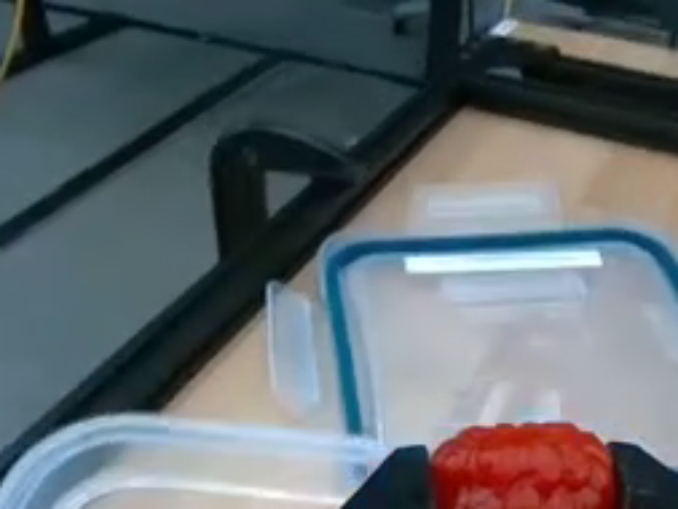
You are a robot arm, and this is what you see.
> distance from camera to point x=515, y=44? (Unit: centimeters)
Around 61.0 centimetres
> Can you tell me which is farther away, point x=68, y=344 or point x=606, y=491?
Point x=68, y=344
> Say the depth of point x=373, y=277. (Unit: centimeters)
Around 39.6 centimetres
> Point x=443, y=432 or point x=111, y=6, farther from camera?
Point x=111, y=6
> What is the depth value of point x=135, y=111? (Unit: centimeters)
Around 255.8 centimetres
